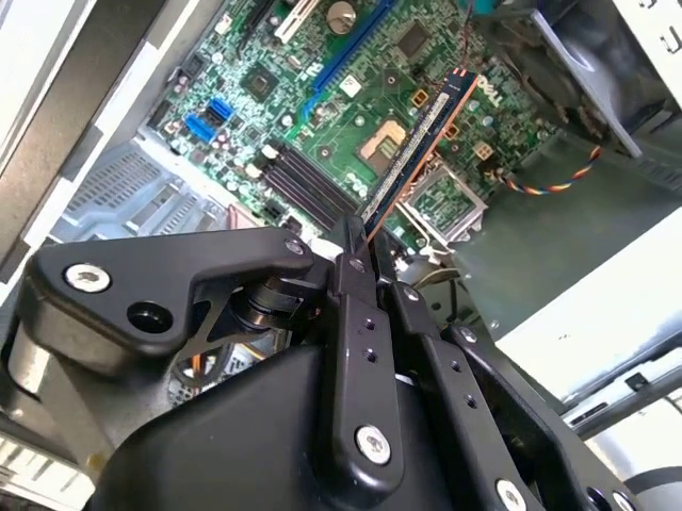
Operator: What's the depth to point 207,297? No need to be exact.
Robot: 3 inches.
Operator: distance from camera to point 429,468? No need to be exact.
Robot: The depth is 3 inches.
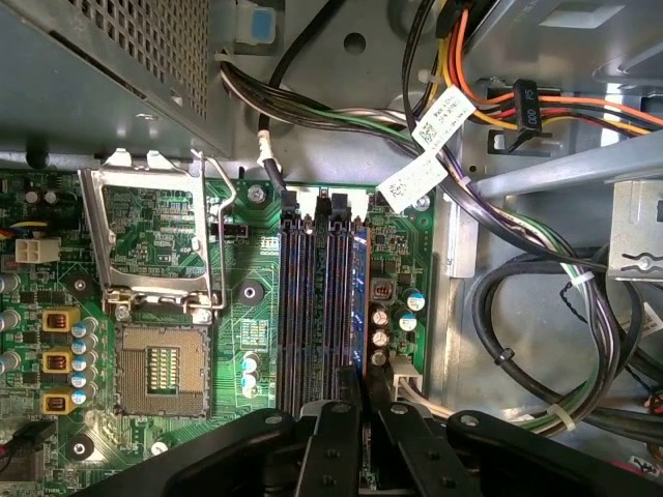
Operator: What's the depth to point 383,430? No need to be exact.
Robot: 4 inches.
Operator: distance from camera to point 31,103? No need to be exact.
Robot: The depth is 4 inches.
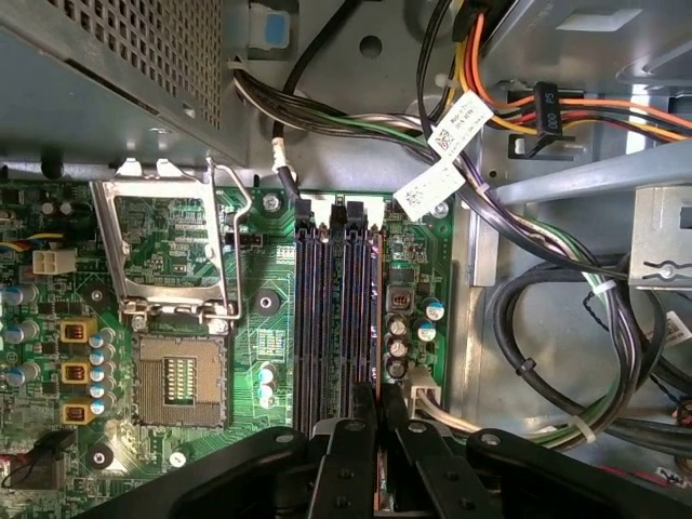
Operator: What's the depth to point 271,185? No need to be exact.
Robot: 8 inches.
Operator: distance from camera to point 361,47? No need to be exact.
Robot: The depth is 7 inches.
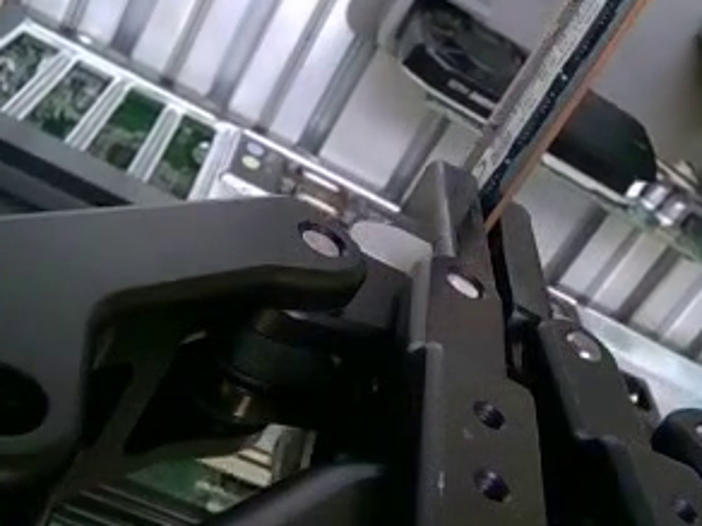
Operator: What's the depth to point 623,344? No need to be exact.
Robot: 16 inches.
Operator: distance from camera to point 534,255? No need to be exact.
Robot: The depth is 5 inches.
